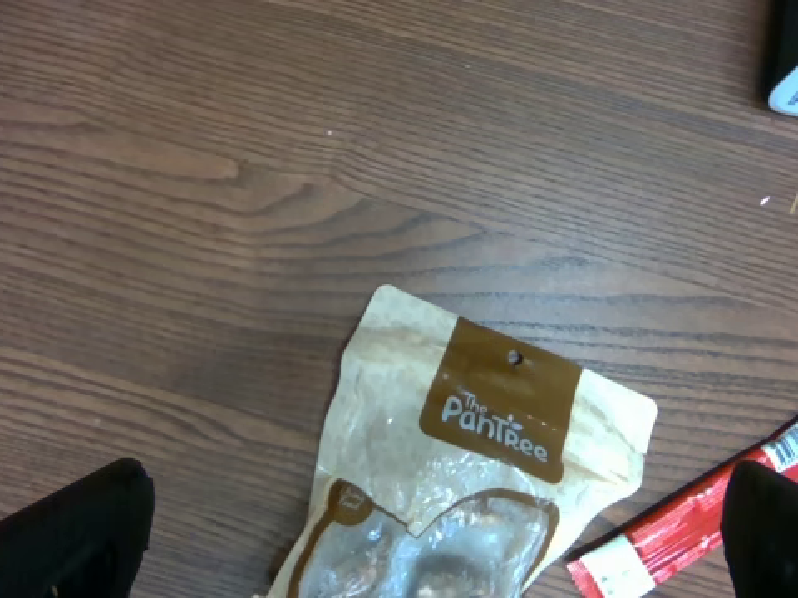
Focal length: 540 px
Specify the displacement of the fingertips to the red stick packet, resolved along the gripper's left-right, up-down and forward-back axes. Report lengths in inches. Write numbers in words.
right by five inches, down by six inches, forward by five inches

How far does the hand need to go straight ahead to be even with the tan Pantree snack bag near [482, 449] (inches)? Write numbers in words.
five inches

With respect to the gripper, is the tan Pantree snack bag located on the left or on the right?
right

